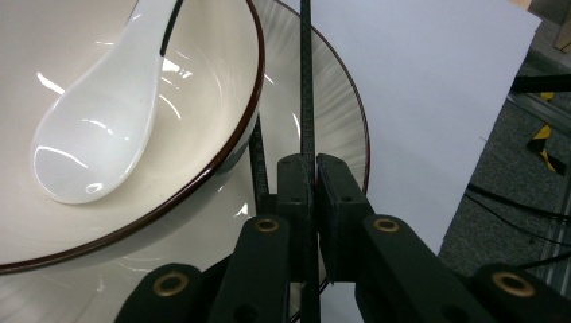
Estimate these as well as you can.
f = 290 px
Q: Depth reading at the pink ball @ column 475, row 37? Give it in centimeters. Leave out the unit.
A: Not in frame.
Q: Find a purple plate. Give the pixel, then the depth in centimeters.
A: No purple plate in view.
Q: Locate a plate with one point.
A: column 337, row 127
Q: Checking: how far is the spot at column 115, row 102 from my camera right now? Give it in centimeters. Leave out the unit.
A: 11.0
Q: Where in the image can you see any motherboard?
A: No motherboard visible.
